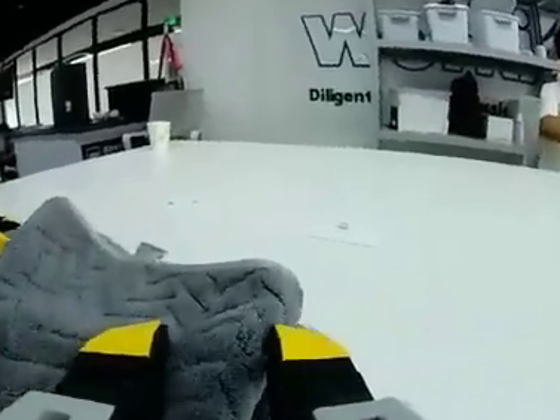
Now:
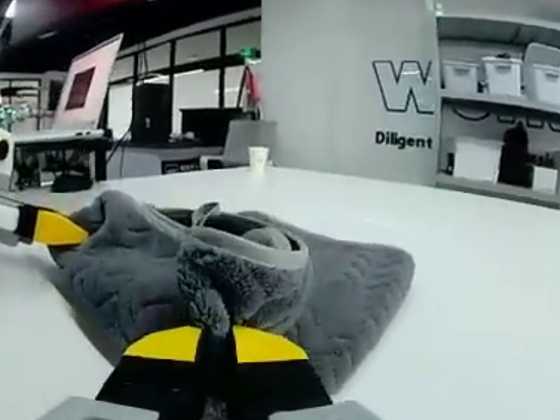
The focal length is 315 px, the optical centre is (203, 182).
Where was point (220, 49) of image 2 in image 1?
[141, 21]
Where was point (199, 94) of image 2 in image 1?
[124, 68]
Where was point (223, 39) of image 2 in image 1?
[144, 10]
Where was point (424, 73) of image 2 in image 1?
[358, 25]
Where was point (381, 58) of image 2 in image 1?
[310, 13]
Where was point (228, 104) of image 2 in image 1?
[152, 76]
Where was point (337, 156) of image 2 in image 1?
[270, 119]
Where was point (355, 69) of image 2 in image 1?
[283, 26]
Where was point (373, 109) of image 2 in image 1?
[305, 66]
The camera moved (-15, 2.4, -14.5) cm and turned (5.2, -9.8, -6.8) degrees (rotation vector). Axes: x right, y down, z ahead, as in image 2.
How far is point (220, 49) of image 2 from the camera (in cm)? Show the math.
Same point in image 1: (141, 21)
Lens distortion: too large to triangulate
Depth ≈ 408.3 cm
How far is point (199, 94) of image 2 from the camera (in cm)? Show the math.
Same point in image 1: (124, 68)
Lens distortion: too large to triangulate
Depth ≈ 441.4 cm
